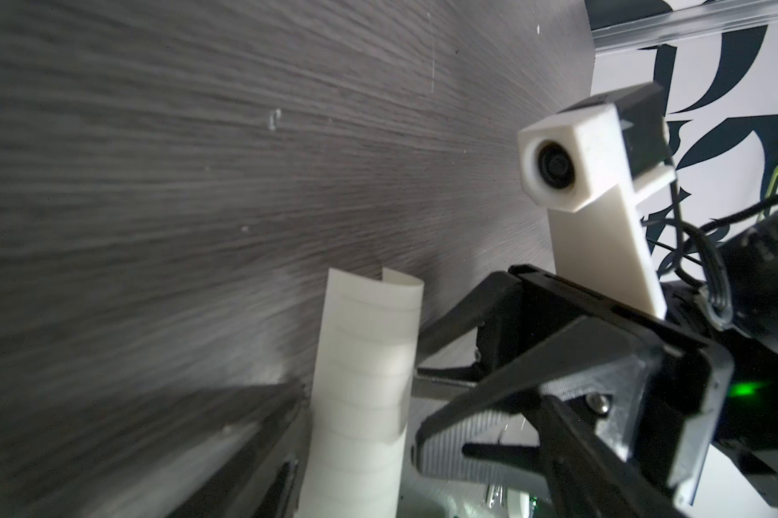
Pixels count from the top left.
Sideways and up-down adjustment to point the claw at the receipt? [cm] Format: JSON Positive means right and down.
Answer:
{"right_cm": -1.9, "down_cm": -0.5}
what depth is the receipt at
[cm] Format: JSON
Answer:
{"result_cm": 9.5}
